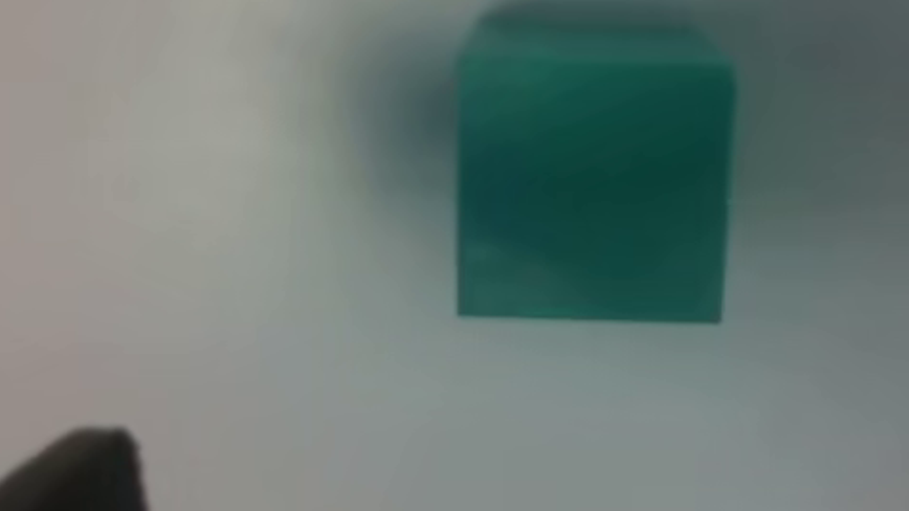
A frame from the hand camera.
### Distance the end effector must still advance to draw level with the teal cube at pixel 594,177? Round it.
about 6 cm

